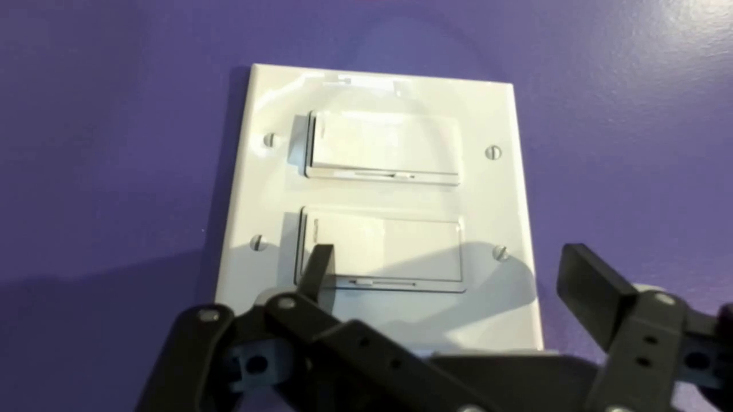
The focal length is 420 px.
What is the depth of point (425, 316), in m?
0.159
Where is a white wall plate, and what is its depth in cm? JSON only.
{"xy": [378, 153], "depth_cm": 18.1}
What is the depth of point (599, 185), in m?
0.192
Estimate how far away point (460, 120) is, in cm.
19.2
